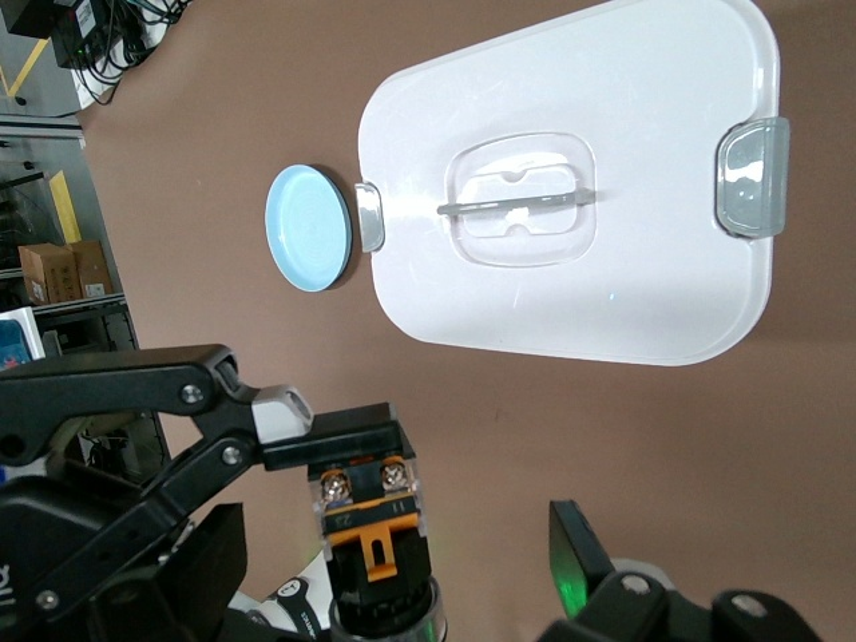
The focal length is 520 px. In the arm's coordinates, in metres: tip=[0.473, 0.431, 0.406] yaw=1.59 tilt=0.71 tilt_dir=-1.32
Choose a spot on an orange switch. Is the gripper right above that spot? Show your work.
Orange switch: at (368, 514)
Going straight down, the gripper lands at: (648, 332)
Error right in the image ≈ 0.013 m (measured in the arm's xy plane; from this camera angle, the point appears left of the landing spot)
Error up in the image ≈ 0.019 m (measured in the arm's xy plane; from this camera angle, the point appears below the landing spot)
Image right, in the arm's axes = (cos(yaw), sin(yaw)) = (cos(1.59), sin(1.59)) = (-0.019, 1.000)
Image up, in the arm's axes = (-sin(yaw), cos(yaw)) = (-1.000, -0.019)
Move = error right × image right + error up × image up = 0.013 × (-0.019, 1.000) + 0.019 × (-1.000, -0.019) = (-0.019, 0.013) m
New position = tip + move = (0.473, 0.431) + (-0.019, 0.013) = (0.454, 0.444) m
Distance to move = √((-0.019)² + 0.013²) = 0.023 m
Lined up (within 0.02 m)? 0.023 ≥ 0.02, so no
